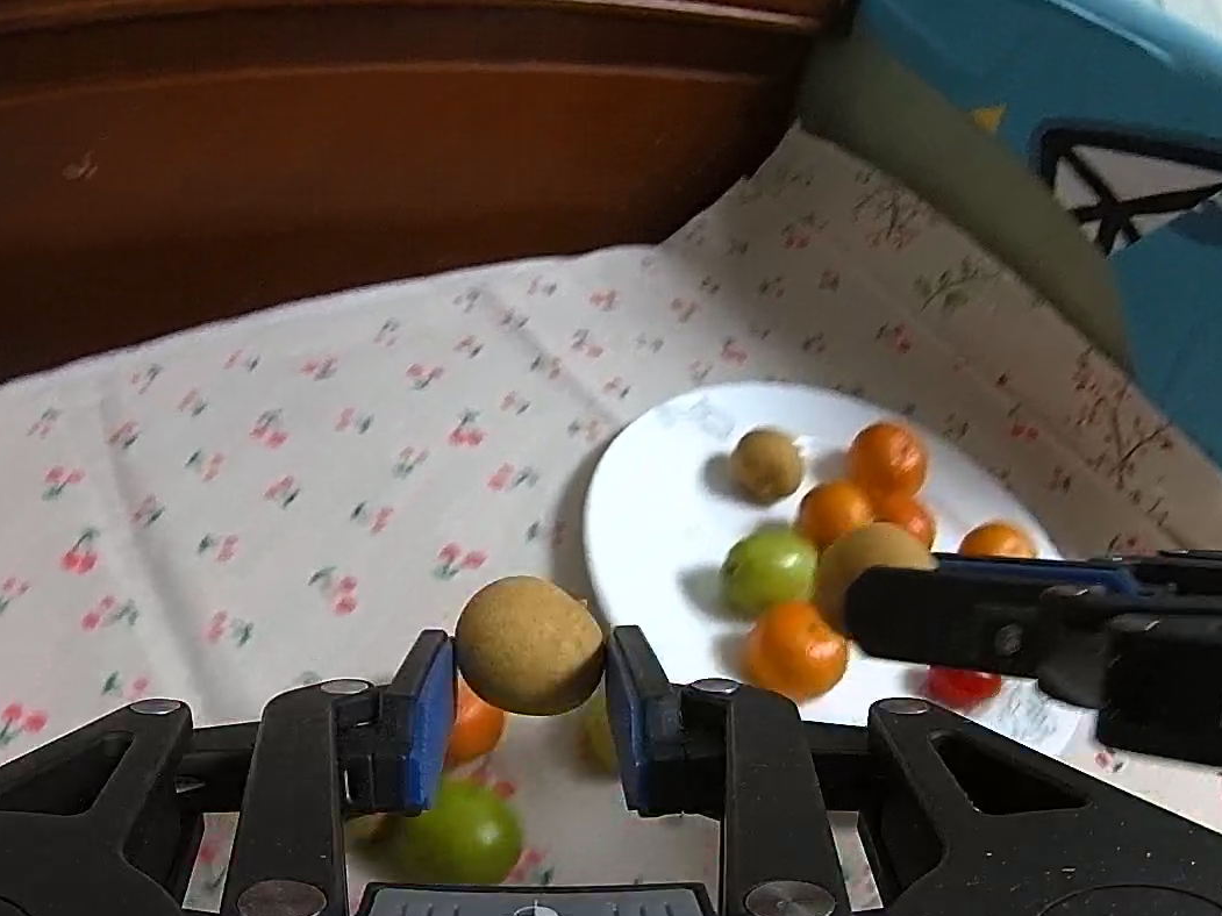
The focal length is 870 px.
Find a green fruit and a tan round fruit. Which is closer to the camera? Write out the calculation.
Green fruit: at (467, 841), depth ≈ 19.4 cm
Tan round fruit: at (526, 642), depth ≈ 14.6 cm
Depths: 14.6 < 19.4
Answer: tan round fruit
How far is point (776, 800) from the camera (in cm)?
7.8
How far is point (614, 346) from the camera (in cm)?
40.6
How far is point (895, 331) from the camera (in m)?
0.410
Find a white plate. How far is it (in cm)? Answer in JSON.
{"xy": [662, 521], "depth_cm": 31.2}
